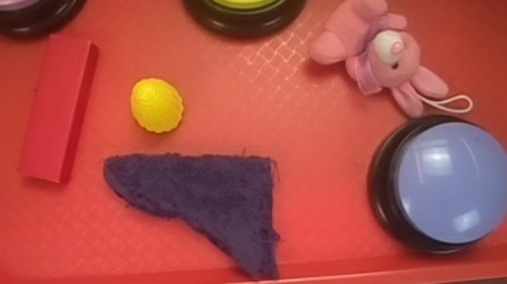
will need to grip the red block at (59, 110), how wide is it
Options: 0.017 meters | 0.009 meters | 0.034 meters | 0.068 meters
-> 0.034 meters
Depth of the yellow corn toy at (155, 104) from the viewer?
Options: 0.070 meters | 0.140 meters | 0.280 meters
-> 0.280 meters
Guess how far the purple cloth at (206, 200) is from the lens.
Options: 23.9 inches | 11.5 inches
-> 11.5 inches
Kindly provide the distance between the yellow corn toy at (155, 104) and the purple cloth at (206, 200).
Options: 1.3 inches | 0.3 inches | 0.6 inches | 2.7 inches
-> 2.7 inches
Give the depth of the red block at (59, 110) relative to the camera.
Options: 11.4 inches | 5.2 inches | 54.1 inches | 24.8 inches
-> 11.4 inches
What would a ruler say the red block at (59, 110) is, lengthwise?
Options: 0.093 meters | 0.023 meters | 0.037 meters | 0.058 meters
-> 0.093 meters
